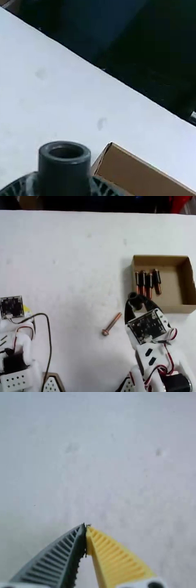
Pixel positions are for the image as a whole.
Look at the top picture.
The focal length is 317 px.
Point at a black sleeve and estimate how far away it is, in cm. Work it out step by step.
Pixel: (65, 163)
Edge pixels: (29, 195), (90, 195)
Size in pixels = 90 − 29 = 61 px
Actual size ≈ 2.4 cm
Distance = focal length × actual size / size in pixels = 317 × 2.4 / 61 = 12.5 cm
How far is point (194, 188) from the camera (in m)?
0.435
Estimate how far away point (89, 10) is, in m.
0.539
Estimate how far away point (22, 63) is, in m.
0.467
